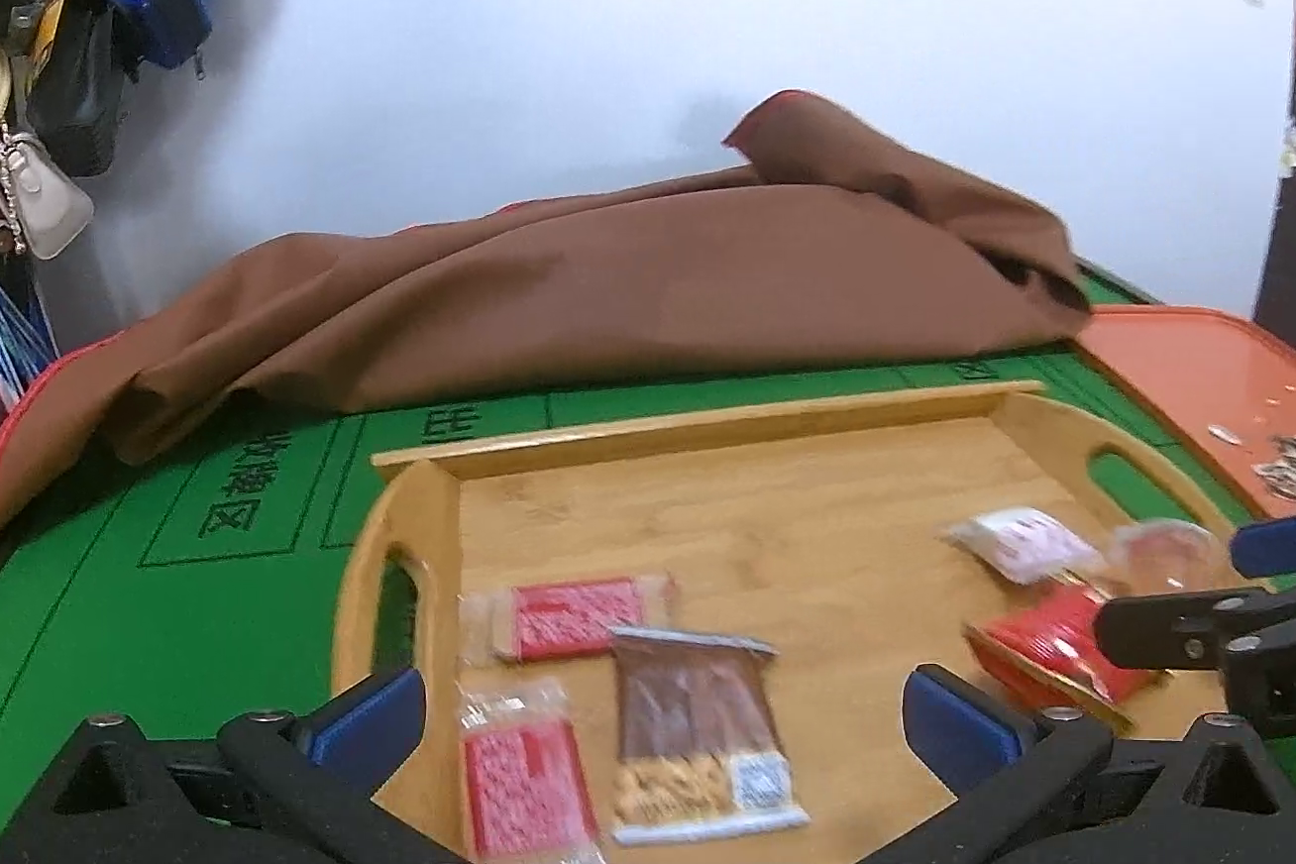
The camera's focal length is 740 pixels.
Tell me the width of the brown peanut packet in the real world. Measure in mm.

47 mm.

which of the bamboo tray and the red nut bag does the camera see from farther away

The bamboo tray.

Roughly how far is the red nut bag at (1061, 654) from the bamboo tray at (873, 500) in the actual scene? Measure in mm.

142 mm.

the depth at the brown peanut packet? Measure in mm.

211 mm.

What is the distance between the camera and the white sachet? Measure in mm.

264 mm.

